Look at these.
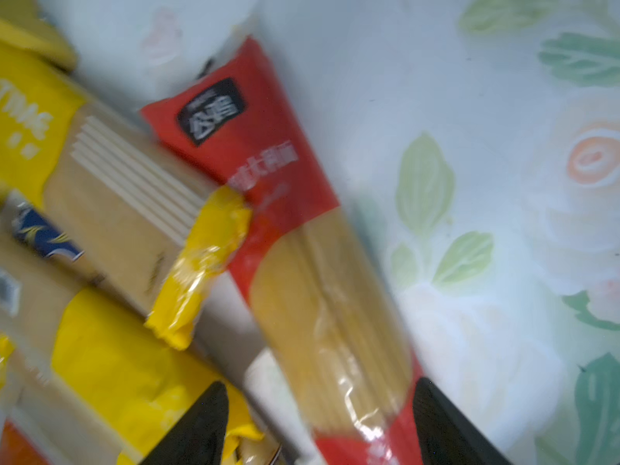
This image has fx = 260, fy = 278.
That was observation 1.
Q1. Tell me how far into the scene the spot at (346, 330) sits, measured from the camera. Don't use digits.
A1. thirteen centimetres

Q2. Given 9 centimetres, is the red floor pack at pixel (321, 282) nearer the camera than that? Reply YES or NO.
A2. NO

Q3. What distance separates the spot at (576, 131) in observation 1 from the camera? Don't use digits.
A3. thirteen centimetres

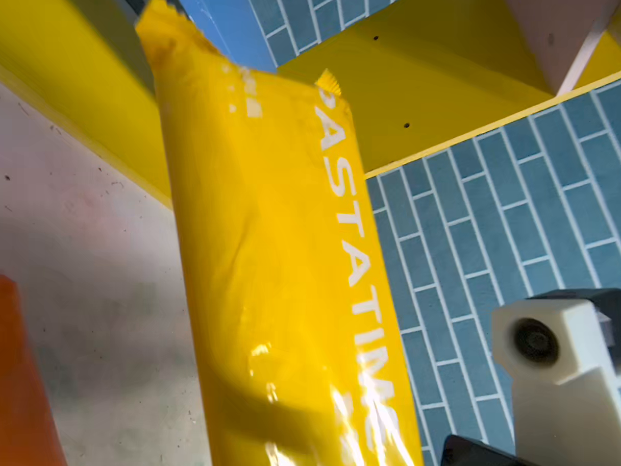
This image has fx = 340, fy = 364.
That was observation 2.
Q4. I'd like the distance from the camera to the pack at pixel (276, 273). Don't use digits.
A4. ten centimetres

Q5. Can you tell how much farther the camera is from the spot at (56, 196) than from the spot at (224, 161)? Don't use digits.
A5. thirteen centimetres

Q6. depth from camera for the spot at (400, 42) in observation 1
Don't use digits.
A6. fifteen centimetres

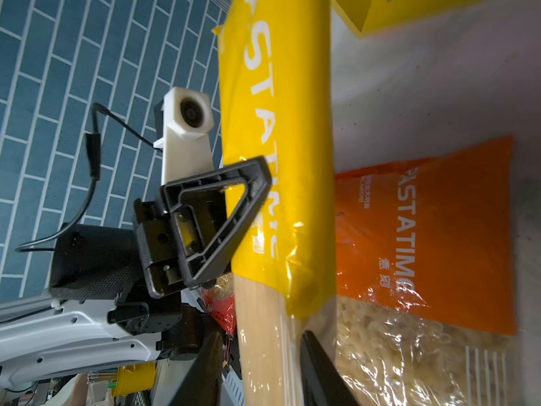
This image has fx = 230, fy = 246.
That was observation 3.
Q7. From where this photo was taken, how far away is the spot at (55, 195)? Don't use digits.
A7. fifty centimetres

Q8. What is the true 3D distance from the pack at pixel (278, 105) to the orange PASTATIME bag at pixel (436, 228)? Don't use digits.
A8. nineteen centimetres

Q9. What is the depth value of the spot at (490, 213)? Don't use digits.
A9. nineteen centimetres

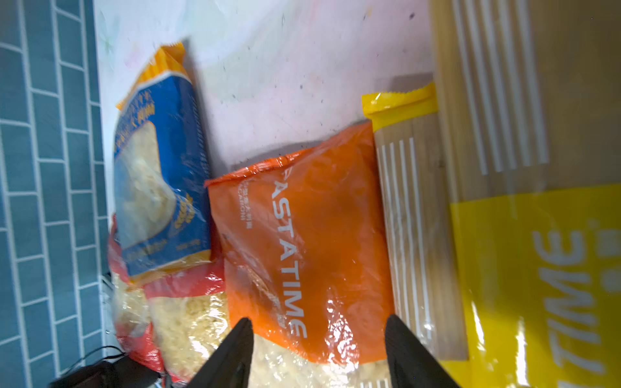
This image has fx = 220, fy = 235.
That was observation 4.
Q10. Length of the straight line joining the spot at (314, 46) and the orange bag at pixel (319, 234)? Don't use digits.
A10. fifteen centimetres

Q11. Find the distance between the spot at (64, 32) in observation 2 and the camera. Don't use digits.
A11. twenty-eight centimetres

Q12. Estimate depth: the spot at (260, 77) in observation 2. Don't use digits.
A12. twelve centimetres

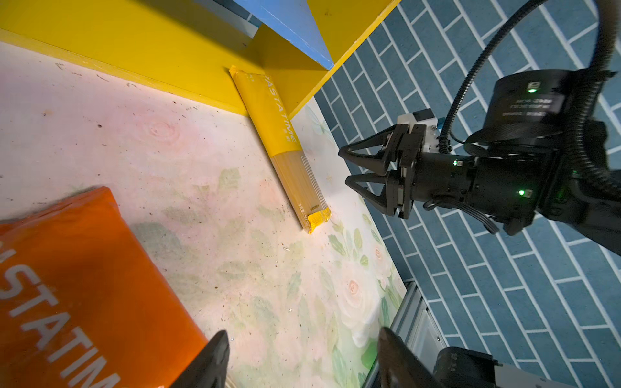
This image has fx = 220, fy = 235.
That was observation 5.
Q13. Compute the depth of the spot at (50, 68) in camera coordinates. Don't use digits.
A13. twenty-one centimetres

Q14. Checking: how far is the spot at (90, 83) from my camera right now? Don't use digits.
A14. twenty-three centimetres

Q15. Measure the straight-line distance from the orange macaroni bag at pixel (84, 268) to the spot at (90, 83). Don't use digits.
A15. twenty centimetres

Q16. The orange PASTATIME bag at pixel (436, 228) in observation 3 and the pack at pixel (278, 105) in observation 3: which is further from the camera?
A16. the orange PASTATIME bag

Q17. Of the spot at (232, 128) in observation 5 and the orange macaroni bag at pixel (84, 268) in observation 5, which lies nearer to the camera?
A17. the orange macaroni bag at pixel (84, 268) in observation 5

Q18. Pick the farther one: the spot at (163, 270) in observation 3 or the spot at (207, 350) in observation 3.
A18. the spot at (163, 270) in observation 3

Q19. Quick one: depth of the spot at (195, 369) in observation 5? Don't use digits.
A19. seven centimetres

